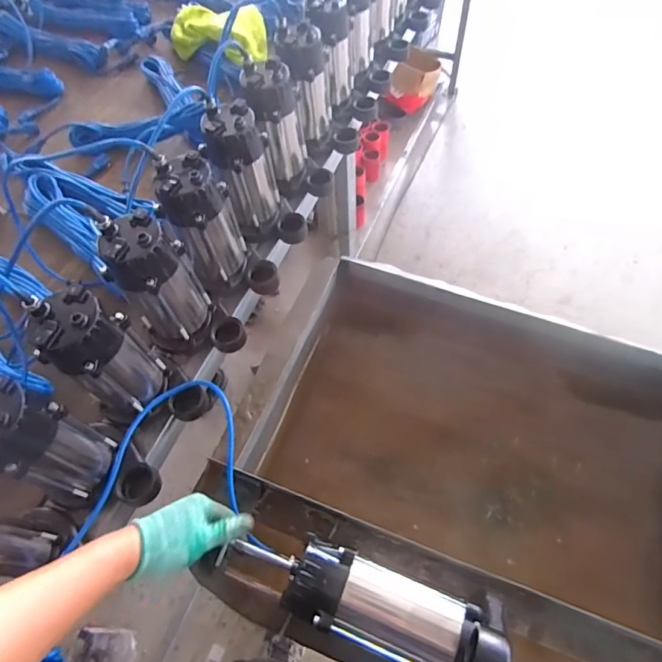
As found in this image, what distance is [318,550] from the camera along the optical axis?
0.551 meters

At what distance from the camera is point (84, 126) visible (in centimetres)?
102.8

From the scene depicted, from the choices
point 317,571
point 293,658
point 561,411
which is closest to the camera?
point 317,571

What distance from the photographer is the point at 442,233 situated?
6.296 feet

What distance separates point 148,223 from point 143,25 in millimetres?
960

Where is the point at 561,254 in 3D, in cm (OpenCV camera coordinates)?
(90.7, -30.2, 180.7)

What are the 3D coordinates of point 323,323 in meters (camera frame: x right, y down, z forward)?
(-0.014, -0.015, 0.905)

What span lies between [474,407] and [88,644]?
3.894 ft

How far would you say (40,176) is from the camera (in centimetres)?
91.0

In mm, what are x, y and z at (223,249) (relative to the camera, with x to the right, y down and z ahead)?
(-182, -139, 792)

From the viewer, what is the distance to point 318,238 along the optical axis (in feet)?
4.600

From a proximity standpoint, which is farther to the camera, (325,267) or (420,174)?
(420,174)

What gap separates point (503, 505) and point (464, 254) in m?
1.200

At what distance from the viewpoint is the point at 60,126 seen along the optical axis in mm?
1083

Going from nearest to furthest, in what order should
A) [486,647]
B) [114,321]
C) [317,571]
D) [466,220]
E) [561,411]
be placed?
1. [486,647]
2. [317,571]
3. [114,321]
4. [561,411]
5. [466,220]

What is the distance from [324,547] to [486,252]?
5.084 ft

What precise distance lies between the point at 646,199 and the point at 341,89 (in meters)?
1.655

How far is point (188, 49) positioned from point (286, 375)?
939mm

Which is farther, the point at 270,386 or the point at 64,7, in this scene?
the point at 64,7

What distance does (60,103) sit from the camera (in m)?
1.120

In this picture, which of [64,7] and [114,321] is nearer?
[114,321]

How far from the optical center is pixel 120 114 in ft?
3.717

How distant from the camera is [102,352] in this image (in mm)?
574
